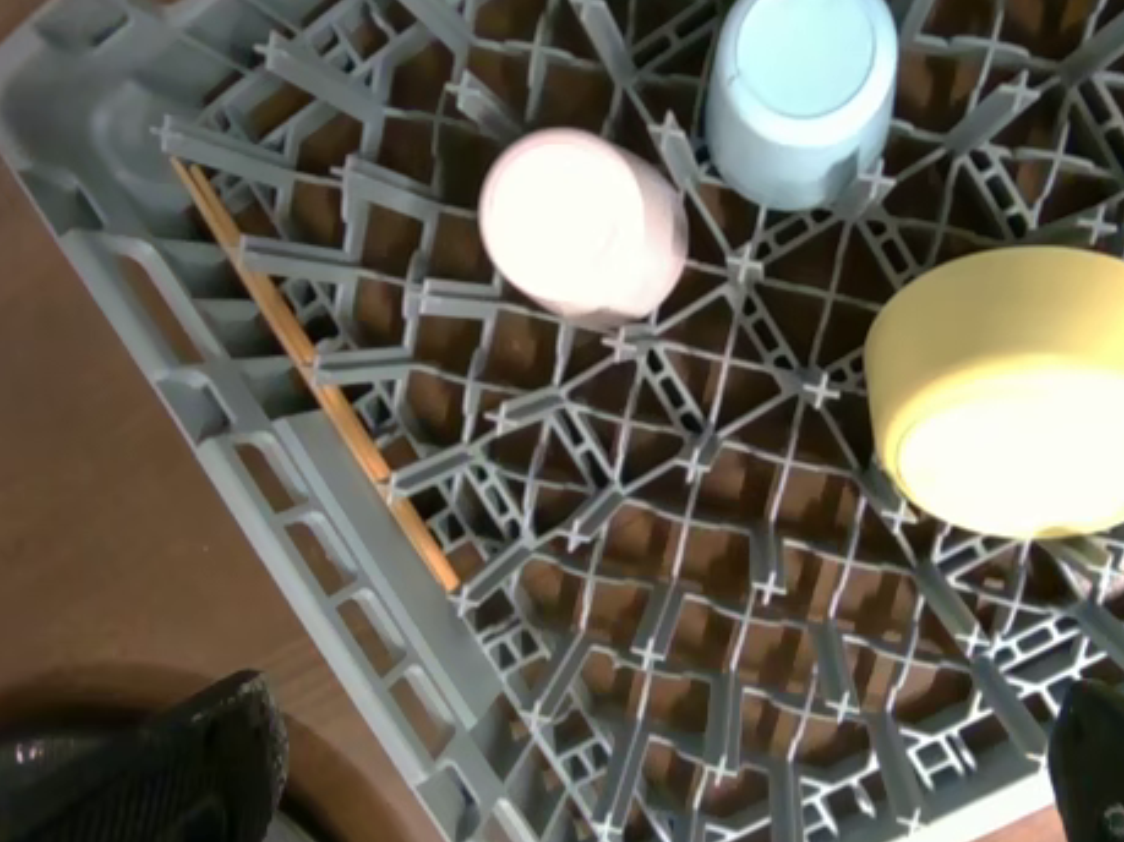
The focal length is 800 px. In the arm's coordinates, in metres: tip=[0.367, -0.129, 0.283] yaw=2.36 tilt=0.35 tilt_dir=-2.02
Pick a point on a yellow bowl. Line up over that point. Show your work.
Yellow bowl: at (1039, 346)
Spot straight below the gripper: (728, 442)
Gap right in the picture ~ 0.099 m
Gap up in the picture ~ 0.045 m
Picture right, in the arm's axes = (cos(yaw), sin(yaw)) = (cos(2.36), sin(2.36)) = (-0.710, 0.704)
Picture up, in the arm's axes = (-sin(yaw), cos(yaw)) = (-0.704, -0.710)
Move = gap right * picture right + gap up * picture up = 0.099 * (-0.710, 0.704) + 0.045 * (-0.704, -0.710) = (-0.102, 0.038) m
Target = tip + move = (0.367, -0.129) + (-0.102, 0.038) = (0.265, -0.091) m
Length of the move = sqrt((-0.102)**2 + 0.038**2) = 0.109 m
Lined up before moving (within 0.02 m)? 0.109 >= 0.02, so no
